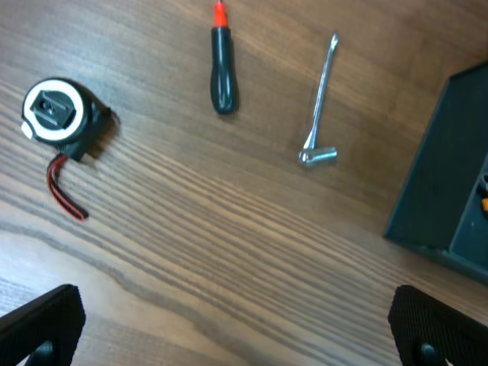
Do you know how far the fingertips are from the red-and-black screwdriver? (Unit: cm) No need to be exact.
Answer: About 22 centimeters straight-line.
Lateral offset direction of the silver wrench relative to the TCP: left or right?
Answer: Going by the photo, right.
How much more forward travel do the fingers need to be level with the silver wrench? (Unit: cm) No need to be exact.
Answer: Looks like 21 centimeters.
